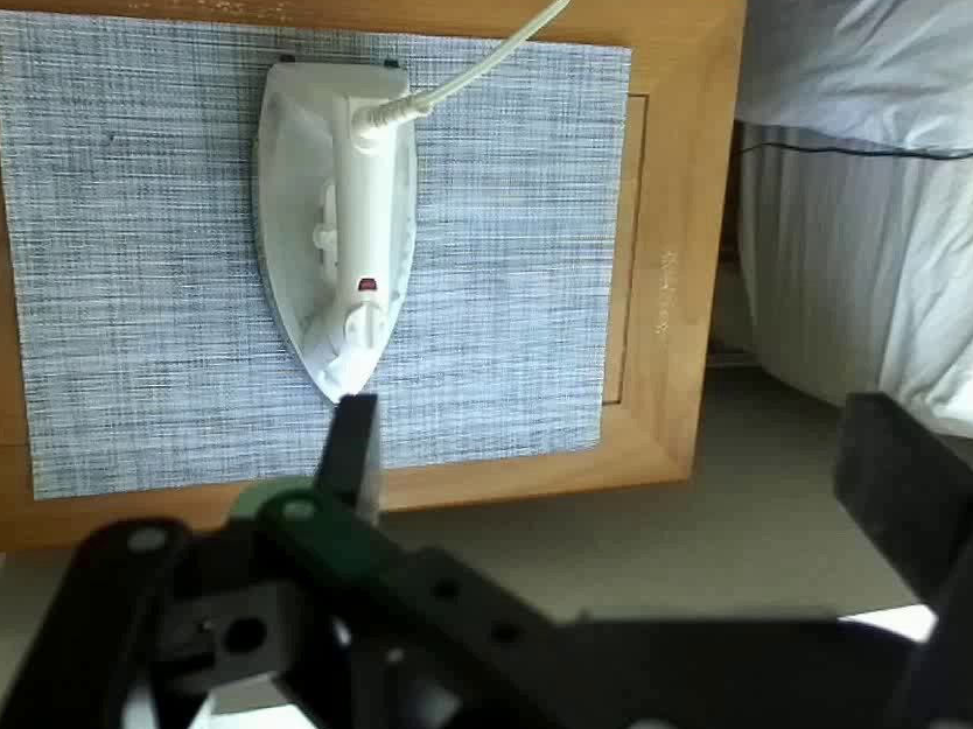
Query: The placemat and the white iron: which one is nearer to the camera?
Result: the white iron
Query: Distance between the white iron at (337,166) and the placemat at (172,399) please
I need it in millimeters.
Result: approx. 231 mm
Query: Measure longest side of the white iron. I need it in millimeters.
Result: approx. 241 mm
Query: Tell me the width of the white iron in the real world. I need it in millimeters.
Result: approx. 110 mm
